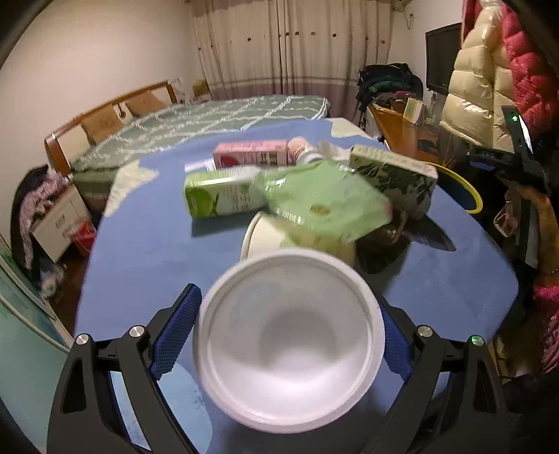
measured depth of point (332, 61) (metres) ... 2.2
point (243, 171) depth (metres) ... 0.3
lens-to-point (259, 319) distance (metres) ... 0.1
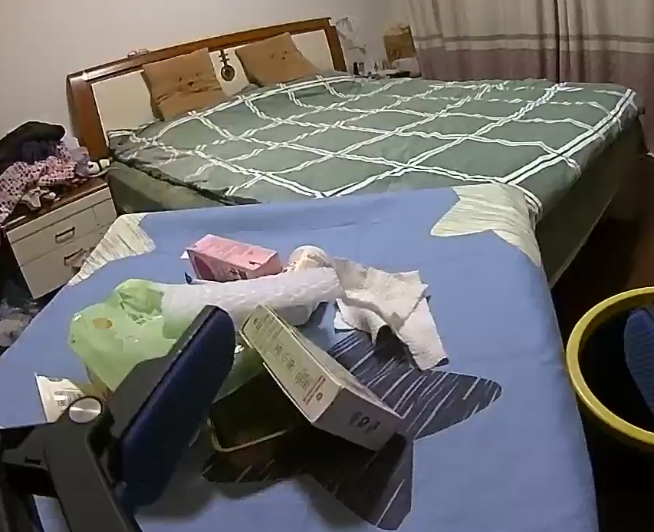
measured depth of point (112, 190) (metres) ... 2.2
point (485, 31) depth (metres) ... 2.9
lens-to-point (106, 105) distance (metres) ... 2.3
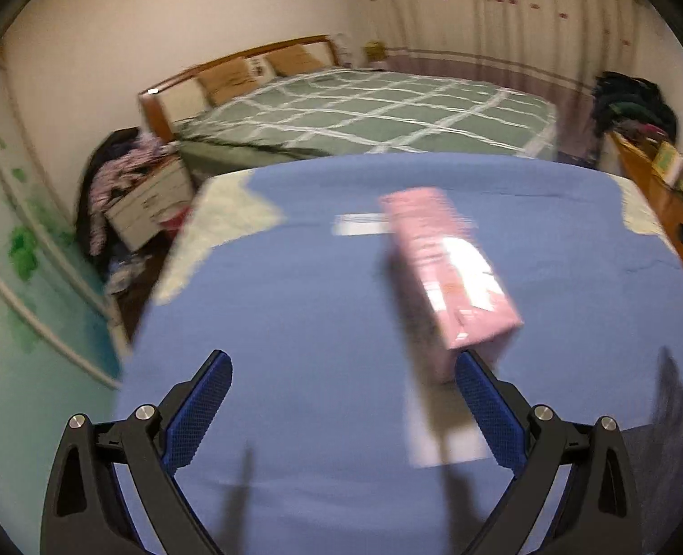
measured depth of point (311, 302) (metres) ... 0.2
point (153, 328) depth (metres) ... 0.2
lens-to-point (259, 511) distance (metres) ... 0.1
